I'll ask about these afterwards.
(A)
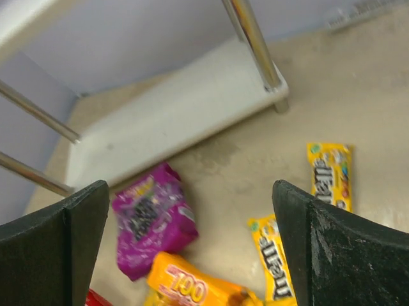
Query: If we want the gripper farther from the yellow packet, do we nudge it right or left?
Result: left
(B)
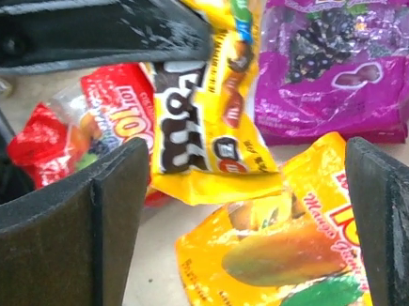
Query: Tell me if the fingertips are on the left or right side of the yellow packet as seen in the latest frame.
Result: left
